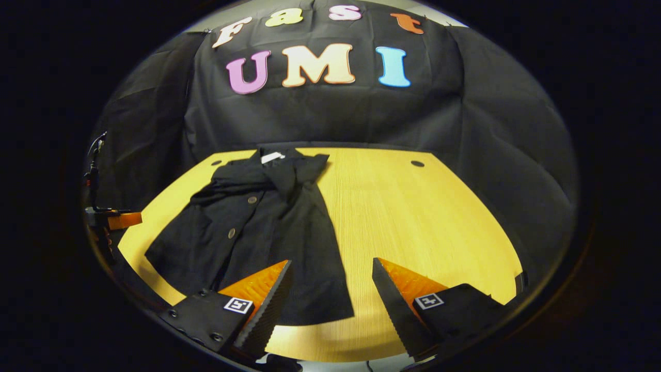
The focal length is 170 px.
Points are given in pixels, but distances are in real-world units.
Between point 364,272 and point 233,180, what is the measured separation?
0.378 m

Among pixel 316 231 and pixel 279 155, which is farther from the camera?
pixel 279 155

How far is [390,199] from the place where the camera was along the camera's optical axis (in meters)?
0.373

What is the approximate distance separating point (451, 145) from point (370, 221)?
94.9cm

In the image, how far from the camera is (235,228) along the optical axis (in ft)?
0.901

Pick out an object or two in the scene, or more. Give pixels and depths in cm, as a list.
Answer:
- table (413, 217): 31.7 cm

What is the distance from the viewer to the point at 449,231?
0.277 meters

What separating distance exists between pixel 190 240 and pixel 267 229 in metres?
0.162

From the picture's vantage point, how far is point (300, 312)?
165mm

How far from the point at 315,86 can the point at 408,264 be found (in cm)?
88.9

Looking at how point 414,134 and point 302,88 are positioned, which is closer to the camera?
point 302,88

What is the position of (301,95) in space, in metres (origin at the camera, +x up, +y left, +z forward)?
(0.609, 0.128, 0.691)

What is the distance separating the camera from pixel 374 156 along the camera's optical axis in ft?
1.981

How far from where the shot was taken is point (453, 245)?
0.246 meters

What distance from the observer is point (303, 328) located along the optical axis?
0.146 metres

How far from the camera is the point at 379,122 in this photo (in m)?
0.771

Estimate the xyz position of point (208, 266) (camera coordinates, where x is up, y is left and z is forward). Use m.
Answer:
(-0.115, 0.185, 0.199)

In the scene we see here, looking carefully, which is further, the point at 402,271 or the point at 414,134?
the point at 414,134
